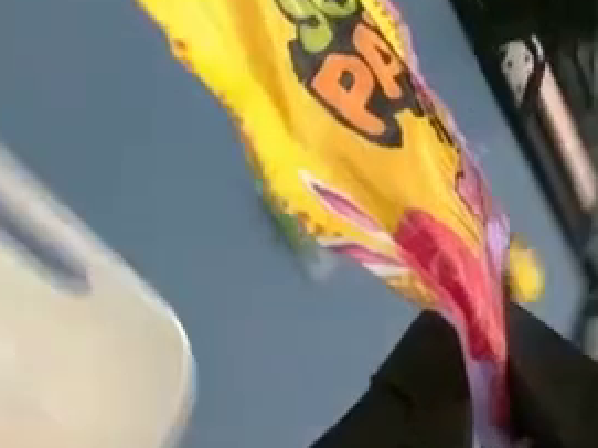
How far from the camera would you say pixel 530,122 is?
Its depth is about 0.735 meters.
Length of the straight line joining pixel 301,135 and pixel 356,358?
About 0.401 meters apart.
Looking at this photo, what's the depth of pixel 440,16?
Roughly 0.614 meters.
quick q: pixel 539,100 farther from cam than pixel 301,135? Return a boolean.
True
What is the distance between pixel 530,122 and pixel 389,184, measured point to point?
About 0.713 meters, straight-line.
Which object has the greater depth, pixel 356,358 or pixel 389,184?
That would be pixel 356,358.
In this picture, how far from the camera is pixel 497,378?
Around 0.081 meters.
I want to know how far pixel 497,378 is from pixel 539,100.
0.738 meters
